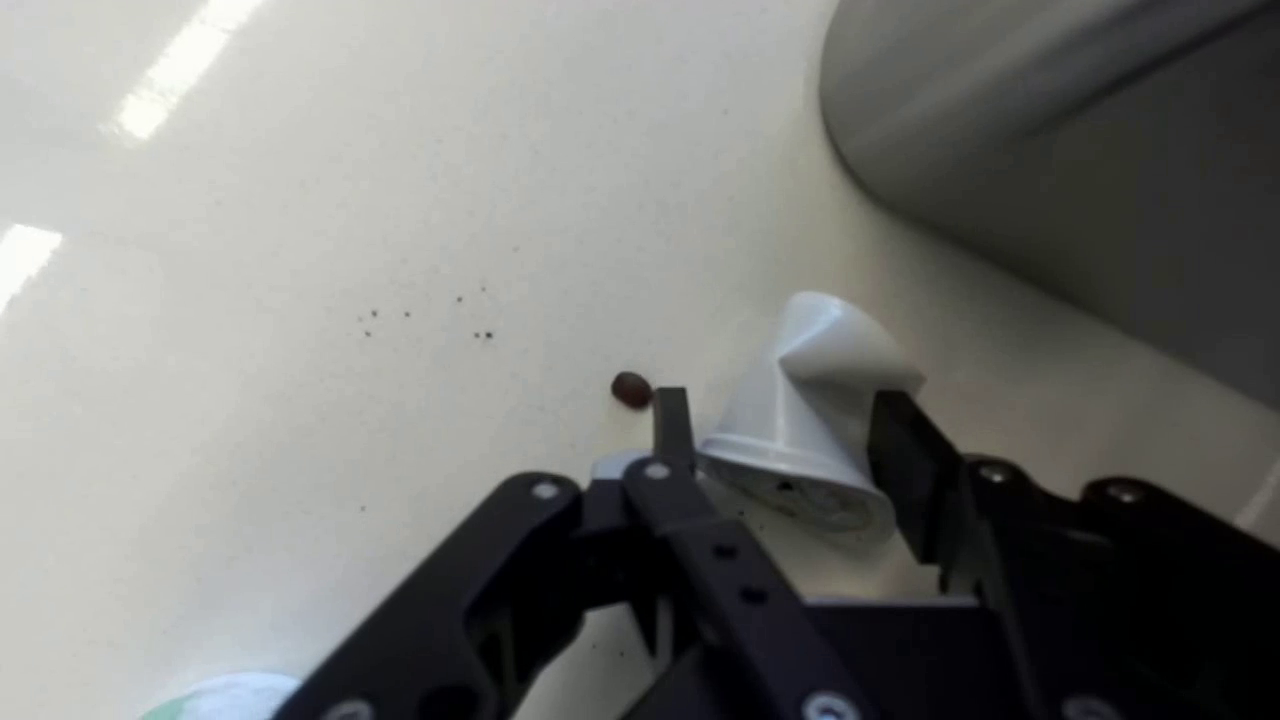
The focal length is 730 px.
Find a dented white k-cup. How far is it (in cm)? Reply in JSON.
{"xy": [790, 400], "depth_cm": 15.4}
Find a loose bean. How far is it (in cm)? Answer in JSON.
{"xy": [631, 391], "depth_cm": 18.1}
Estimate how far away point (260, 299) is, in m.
0.17
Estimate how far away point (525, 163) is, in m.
0.18
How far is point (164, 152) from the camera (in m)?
0.17
